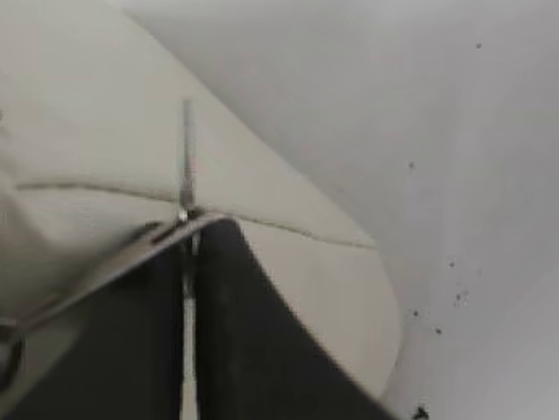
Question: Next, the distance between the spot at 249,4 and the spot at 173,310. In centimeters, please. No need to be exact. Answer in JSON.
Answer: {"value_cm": 16}

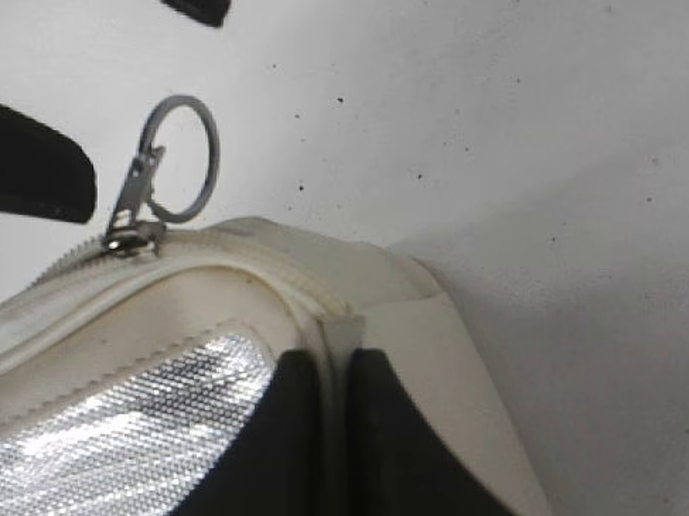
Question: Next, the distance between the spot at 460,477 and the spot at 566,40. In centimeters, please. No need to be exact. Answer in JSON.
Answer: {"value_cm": 19}

